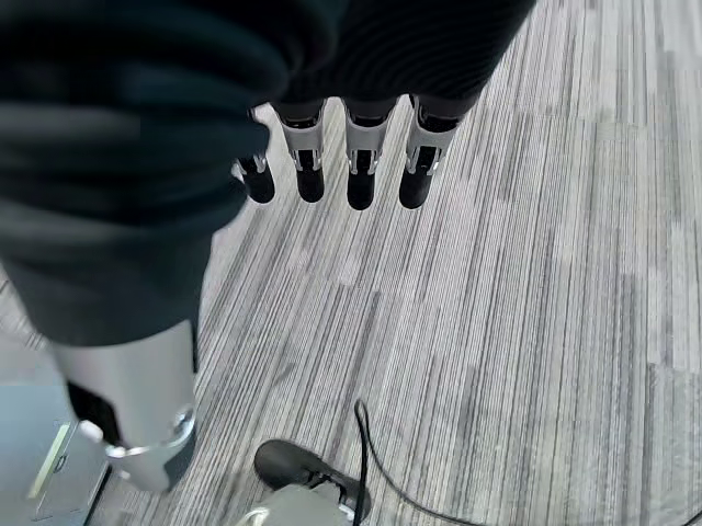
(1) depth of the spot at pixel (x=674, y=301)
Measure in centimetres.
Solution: Roughly 55.1 centimetres from the viewpoint.
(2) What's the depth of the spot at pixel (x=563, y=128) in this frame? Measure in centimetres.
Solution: The depth is 68.0 centimetres.
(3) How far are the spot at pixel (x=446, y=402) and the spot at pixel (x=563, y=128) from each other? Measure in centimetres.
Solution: Roughly 57.3 centimetres.
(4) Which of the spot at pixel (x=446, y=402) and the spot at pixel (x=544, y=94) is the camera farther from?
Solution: That would be the spot at pixel (x=544, y=94).
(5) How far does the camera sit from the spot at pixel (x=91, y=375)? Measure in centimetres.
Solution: It's roughly 6.4 centimetres from the lens.
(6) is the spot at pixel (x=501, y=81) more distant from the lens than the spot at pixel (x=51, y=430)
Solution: yes
